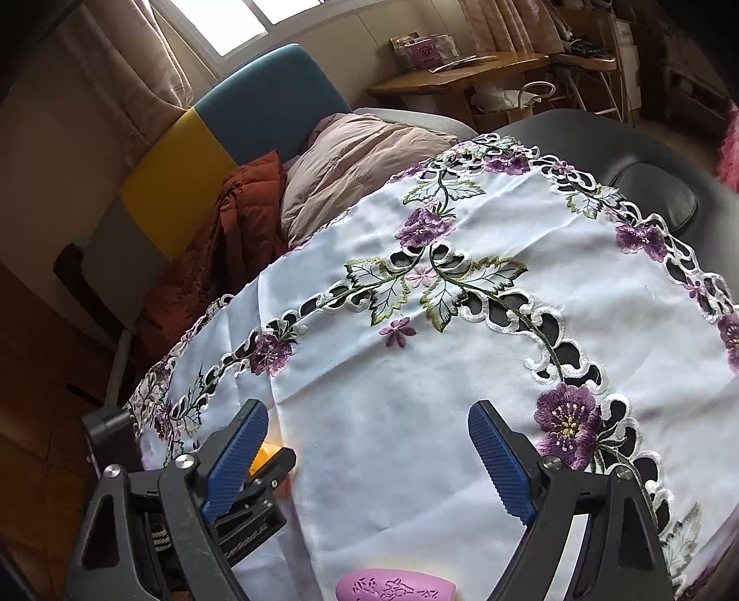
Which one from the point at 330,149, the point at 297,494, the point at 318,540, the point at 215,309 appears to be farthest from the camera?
the point at 330,149

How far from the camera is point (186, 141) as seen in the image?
59.3 centimetres

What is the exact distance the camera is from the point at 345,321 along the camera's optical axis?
0.268 m

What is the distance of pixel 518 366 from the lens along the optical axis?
174mm

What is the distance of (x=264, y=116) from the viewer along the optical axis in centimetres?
63.0

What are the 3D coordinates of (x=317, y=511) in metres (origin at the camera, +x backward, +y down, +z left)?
(-0.179, 0.142, 0.038)

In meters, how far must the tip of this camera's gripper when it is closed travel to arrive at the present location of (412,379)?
0.086

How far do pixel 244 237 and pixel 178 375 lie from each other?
1.024 feet

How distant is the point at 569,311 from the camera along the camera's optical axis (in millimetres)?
172

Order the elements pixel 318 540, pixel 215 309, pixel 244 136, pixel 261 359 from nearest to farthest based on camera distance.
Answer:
pixel 318 540
pixel 261 359
pixel 215 309
pixel 244 136

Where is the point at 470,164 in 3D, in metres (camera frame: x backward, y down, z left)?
(-0.313, -0.208, -0.135)

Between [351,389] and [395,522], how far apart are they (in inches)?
4.36

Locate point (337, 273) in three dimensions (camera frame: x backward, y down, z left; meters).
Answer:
(-0.310, -0.055, 0.033)

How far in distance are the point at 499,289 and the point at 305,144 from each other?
76.2cm

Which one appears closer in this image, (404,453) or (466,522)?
(466,522)

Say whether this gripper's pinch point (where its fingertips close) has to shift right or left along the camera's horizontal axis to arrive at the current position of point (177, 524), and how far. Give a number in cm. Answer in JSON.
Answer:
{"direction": "left", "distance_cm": 4.6}

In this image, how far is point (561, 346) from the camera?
0.165 meters

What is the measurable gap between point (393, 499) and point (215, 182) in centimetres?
88.5

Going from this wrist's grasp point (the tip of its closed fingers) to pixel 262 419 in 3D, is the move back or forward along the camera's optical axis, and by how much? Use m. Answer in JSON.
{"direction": "back", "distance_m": 0.022}

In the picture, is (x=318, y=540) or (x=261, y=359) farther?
(x=261, y=359)

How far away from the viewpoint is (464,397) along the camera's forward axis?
0.183 meters

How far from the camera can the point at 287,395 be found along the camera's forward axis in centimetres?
25.3

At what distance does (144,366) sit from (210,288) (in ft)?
1.398

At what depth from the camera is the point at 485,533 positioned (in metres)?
0.125

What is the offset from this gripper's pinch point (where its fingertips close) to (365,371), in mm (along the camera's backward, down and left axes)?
(-102, 2, 3)

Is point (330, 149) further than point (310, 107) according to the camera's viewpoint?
No

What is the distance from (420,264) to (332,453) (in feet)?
0.610
